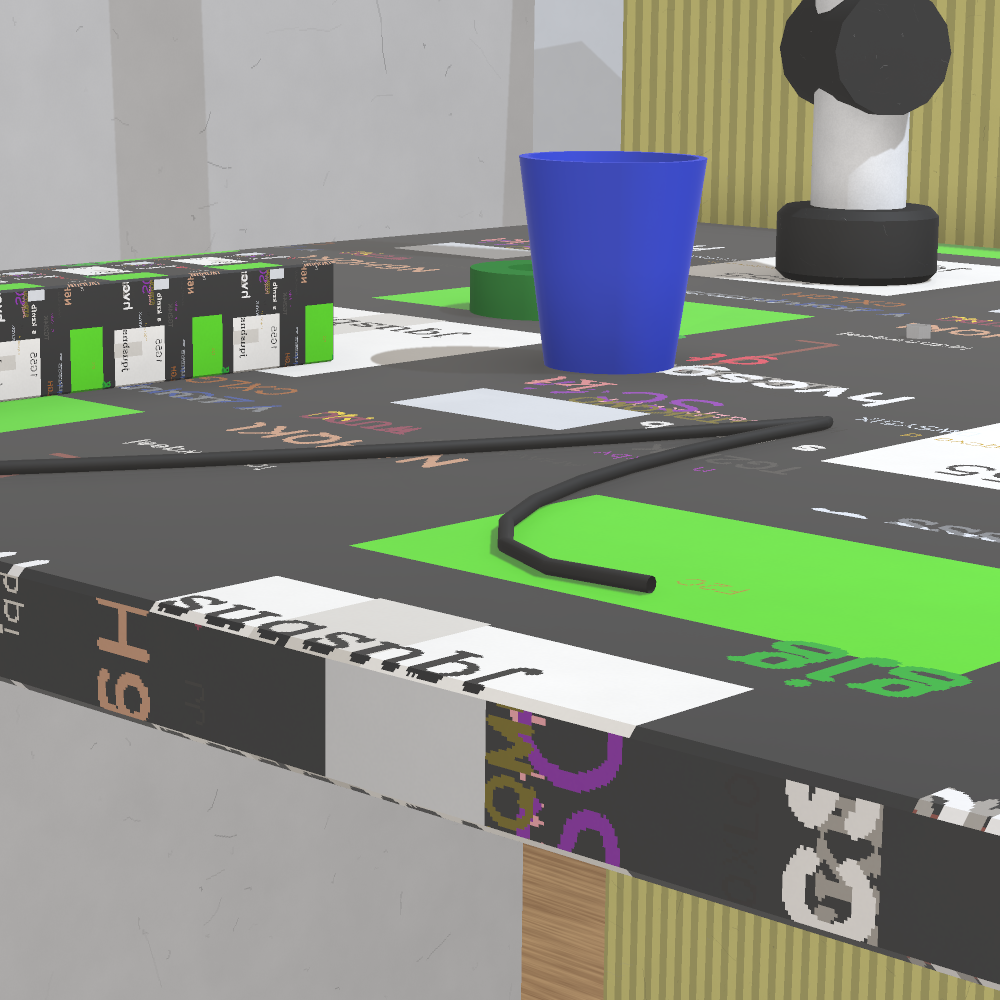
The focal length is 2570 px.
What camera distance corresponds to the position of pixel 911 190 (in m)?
1.45

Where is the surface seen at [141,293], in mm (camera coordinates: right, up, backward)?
(-124, 71, -885)

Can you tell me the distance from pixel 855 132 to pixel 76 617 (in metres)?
0.71

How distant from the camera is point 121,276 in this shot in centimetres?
88.9

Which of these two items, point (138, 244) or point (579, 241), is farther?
point (138, 244)

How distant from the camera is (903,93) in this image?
3.962 feet

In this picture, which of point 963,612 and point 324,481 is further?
point 324,481

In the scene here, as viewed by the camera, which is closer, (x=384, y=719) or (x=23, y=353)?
(x=384, y=719)

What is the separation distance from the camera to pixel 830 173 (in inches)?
48.32

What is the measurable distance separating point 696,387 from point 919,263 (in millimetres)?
357

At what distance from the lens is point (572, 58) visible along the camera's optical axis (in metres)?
4.15

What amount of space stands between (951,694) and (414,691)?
0.11 m

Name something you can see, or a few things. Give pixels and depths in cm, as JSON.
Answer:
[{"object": "cup", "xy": [611, 255], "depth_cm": 91.4}]

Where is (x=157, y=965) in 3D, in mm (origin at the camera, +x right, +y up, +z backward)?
(-201, -273, -1505)

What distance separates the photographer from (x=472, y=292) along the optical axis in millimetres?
1097

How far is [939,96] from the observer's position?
1.43 meters

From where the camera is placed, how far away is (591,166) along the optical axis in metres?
0.91

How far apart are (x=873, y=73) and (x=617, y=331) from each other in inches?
13.30
